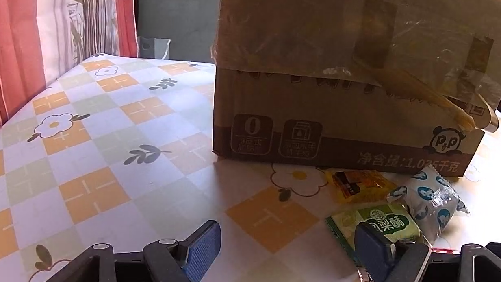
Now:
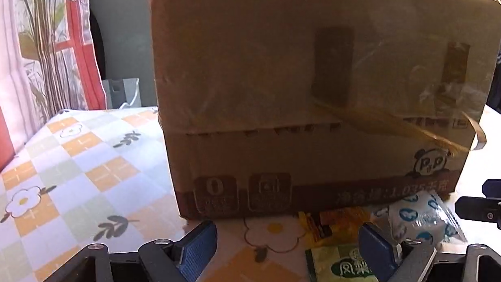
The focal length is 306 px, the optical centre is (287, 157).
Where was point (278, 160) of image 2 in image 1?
[314, 110]
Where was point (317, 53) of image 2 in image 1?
[364, 20]
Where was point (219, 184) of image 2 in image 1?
[257, 124]
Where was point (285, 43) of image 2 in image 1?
[338, 6]
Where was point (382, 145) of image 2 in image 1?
[406, 114]
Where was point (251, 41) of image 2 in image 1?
[310, 0]
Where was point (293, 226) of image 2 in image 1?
[315, 176]
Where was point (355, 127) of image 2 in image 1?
[386, 92]
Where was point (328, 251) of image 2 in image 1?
[347, 199]
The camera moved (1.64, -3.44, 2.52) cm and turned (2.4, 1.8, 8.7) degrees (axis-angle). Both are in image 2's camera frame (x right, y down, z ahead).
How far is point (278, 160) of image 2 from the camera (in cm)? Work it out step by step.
In image 1: (314, 110)
Lens distortion: small
With the camera's turn undone = (314, 110) rotated by (-2.4, -1.8, -8.7) degrees = (298, 120)
Shift in y = 120 - 160 = -40 px
Pixels from centre = 120 - 157 = -37 px
Depth = (focal length · move down - pixels from centre · move ahead) / shift = (306 · (-3.44) - (-37) · 2.52) / (-40) = (-1052.64 - (-93.24)) / (-40) = -959.4 / (-40) = 24.0 cm
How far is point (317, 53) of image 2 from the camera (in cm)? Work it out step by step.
In image 1: (364, 20)
Lens distortion: too large to triangulate
Depth by eye ≈ 19.3 cm
